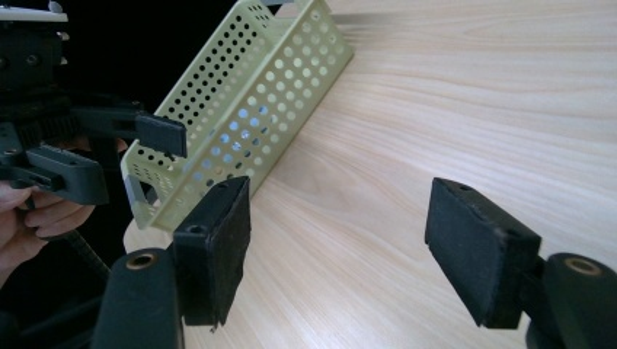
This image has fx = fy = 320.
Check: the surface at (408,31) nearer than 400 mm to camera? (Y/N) Y.
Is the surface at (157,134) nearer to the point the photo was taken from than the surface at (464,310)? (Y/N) N.
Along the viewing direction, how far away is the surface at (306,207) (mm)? 294
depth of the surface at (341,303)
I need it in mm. 227
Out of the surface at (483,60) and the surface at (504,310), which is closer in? surface at (504,310)
